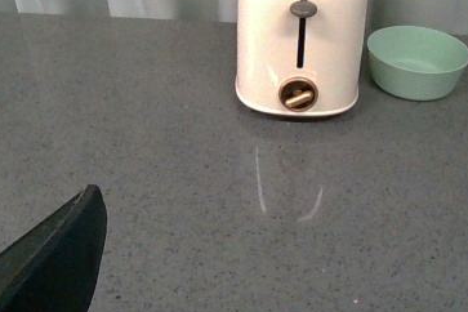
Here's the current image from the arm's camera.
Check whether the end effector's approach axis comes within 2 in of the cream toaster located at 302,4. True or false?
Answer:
false
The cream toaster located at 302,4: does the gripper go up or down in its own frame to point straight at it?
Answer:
down
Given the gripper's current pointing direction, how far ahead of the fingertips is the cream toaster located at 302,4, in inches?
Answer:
14.2
